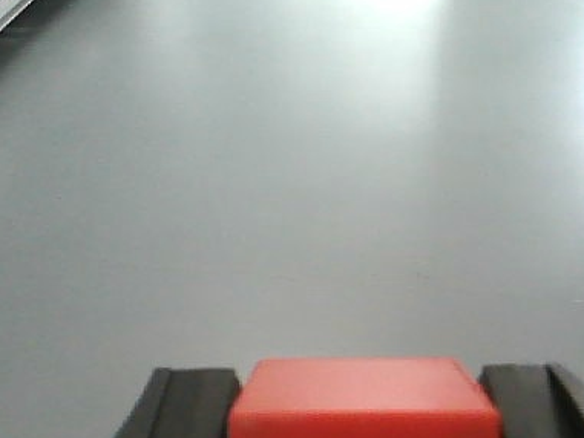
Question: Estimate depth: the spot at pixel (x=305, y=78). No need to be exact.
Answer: 236 centimeters

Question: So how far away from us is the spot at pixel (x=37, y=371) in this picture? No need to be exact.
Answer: 150 centimeters

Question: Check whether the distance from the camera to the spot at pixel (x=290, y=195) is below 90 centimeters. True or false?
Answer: False

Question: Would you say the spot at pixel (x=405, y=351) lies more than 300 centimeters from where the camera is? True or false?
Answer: False

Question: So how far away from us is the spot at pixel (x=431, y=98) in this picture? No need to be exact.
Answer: 220 centimeters

